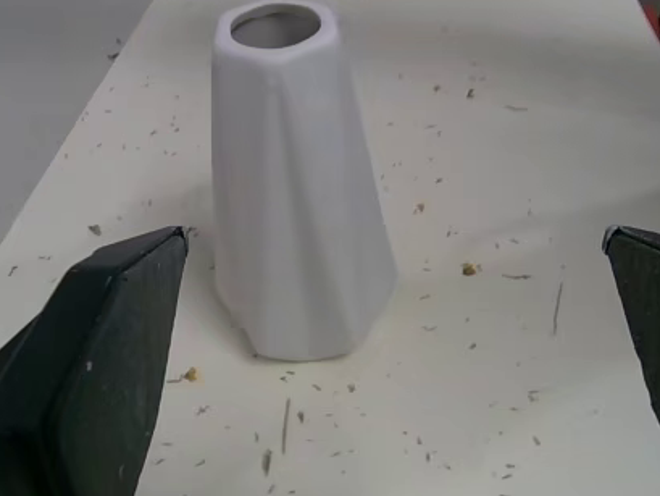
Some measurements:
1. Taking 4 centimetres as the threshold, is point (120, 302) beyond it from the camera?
yep
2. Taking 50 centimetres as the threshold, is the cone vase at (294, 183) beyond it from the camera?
nope
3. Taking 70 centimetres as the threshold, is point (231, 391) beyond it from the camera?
nope
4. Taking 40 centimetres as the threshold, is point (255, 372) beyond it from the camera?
nope
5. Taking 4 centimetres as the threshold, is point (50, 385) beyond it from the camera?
yep
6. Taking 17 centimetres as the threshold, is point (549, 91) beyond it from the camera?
yep
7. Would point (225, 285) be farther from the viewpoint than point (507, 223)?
nope
